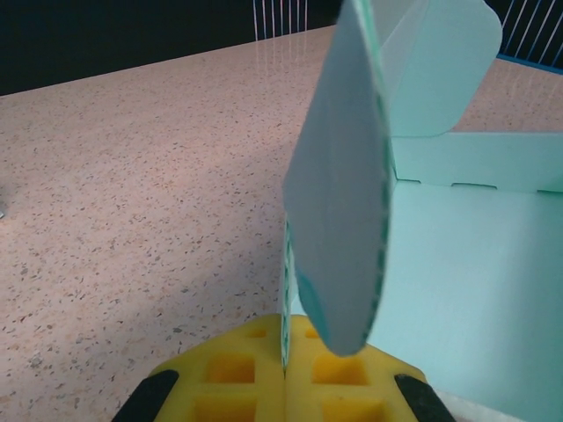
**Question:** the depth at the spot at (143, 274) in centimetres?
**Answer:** ~22 cm

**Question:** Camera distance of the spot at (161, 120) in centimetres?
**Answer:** ~38 cm

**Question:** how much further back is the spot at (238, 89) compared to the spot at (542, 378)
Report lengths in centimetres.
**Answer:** ~30 cm

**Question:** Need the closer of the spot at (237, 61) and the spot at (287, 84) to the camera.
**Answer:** the spot at (287, 84)

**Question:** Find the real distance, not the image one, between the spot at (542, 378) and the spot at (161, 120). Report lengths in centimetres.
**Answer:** ~38 cm

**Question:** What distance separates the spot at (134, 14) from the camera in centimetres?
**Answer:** ~48 cm

